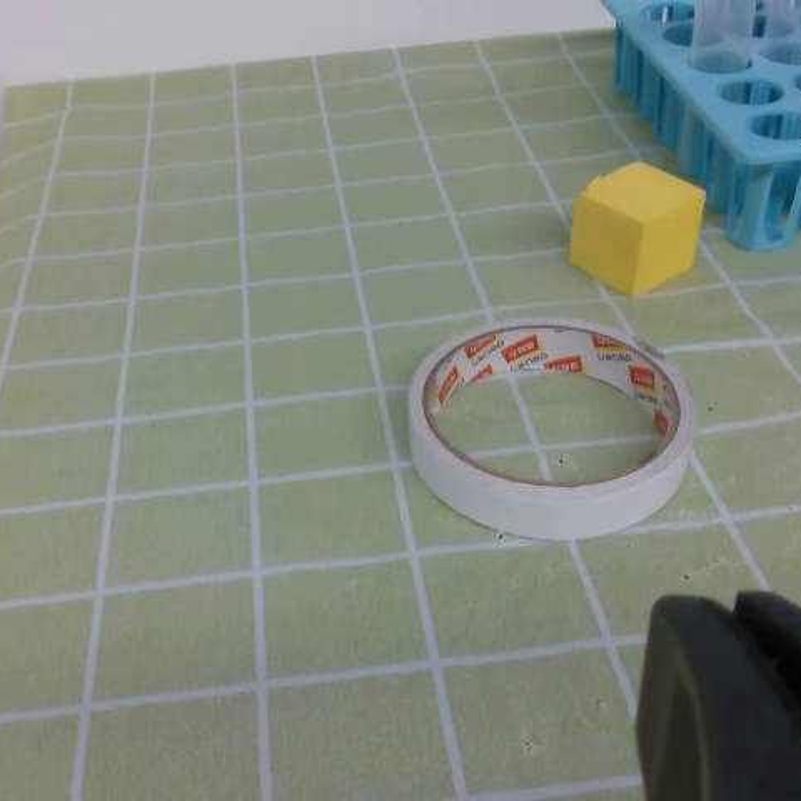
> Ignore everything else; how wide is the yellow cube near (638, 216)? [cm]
5.5 cm
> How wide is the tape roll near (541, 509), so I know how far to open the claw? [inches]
3.7 in
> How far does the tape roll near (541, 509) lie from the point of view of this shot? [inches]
12.6 in
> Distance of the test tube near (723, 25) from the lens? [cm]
45.7 cm
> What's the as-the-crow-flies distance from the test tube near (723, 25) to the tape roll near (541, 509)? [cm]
26.8 cm
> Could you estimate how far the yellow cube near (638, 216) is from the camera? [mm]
405 mm
